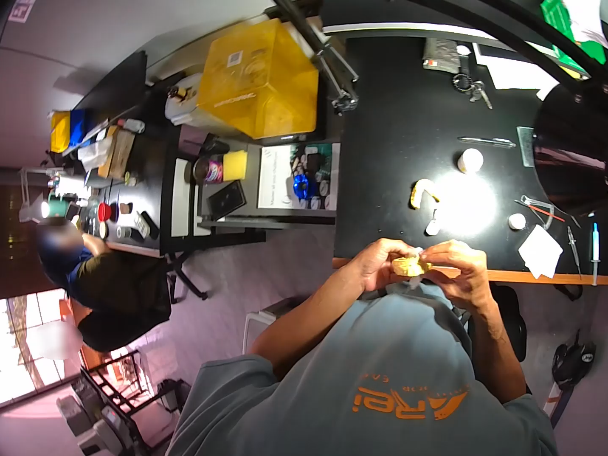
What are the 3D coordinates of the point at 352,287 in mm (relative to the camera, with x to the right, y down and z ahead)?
(79, 98, 416)

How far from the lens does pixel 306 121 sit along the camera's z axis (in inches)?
27.77

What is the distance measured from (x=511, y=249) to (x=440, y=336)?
0.30m

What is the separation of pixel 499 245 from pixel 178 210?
1.02 metres

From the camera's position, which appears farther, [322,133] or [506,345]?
[322,133]

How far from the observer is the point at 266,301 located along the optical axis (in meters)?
1.53

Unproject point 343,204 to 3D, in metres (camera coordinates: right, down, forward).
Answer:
(0.089, -0.053, 0.586)

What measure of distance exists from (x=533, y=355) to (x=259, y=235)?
74.36 inches

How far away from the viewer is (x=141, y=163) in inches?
34.35

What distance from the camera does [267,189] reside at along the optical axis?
859mm

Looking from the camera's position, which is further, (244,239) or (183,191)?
(244,239)

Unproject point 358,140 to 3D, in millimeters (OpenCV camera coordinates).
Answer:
(122, -204, 575)

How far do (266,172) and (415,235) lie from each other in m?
0.54

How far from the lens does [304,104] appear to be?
2.263 ft

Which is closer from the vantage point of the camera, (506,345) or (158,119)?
(506,345)

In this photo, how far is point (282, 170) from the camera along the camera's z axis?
0.84 meters

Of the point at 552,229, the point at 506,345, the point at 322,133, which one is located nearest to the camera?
the point at 506,345

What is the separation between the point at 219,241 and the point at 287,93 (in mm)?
1075

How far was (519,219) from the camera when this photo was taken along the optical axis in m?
0.41

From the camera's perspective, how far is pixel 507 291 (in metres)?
0.79

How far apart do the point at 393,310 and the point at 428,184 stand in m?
0.29

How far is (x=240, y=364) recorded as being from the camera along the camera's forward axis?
1.125ft

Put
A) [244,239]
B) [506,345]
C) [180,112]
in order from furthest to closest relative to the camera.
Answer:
1. [244,239]
2. [180,112]
3. [506,345]
